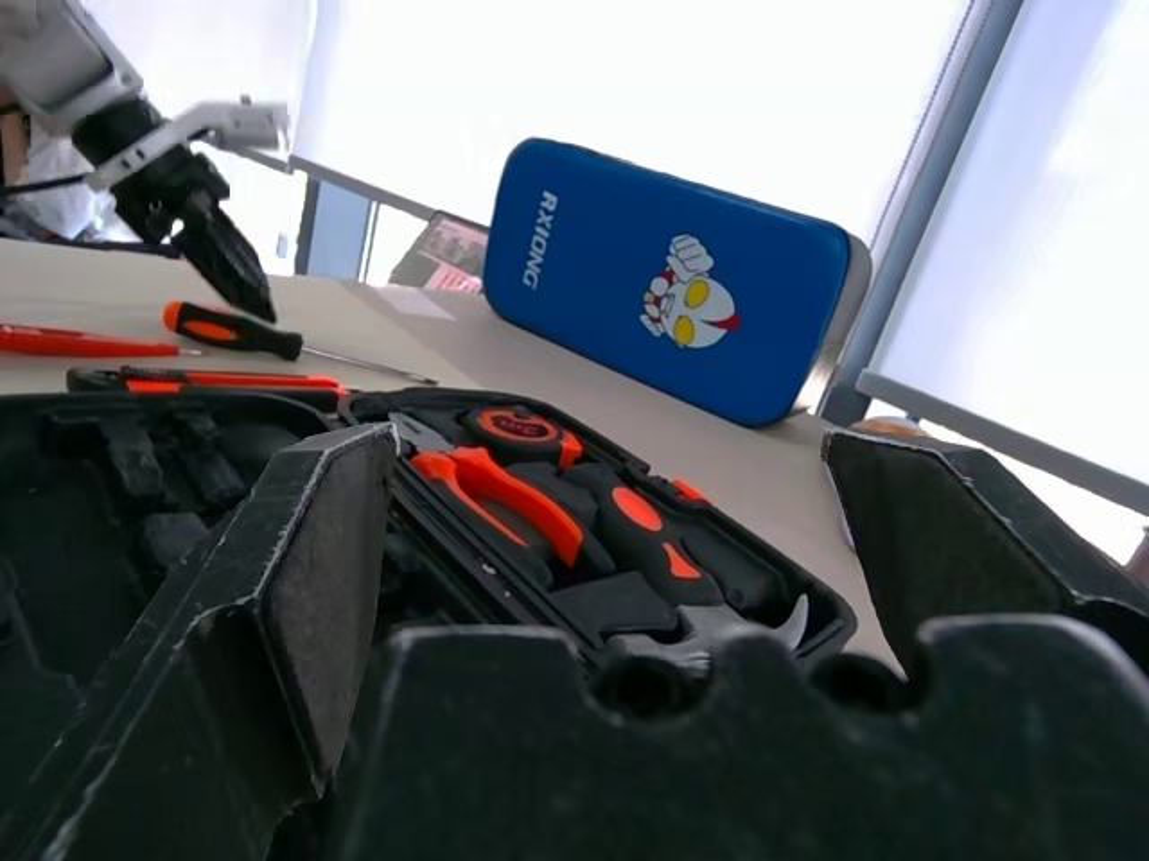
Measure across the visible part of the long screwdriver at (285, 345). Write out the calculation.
True size ≈ 17.7 cm
Opposite edges: (165, 315), (436, 383)
Apparent size = sqrt((436 - 165)^2 + (383 - 315)^2) = 279 px
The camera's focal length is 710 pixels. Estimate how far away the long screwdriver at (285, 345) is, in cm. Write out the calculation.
Depth = focal length * true size / apparent size = 710 * 17.7 / 279 = 45.0 cm
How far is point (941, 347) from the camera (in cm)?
82.9
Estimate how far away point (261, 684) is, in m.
0.062
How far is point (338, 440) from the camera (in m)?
0.086
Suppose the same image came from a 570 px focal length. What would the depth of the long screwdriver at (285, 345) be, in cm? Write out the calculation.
Depth = focal length * true size / apparent size = 570 * 17.7 / 279 = 36.2 cm
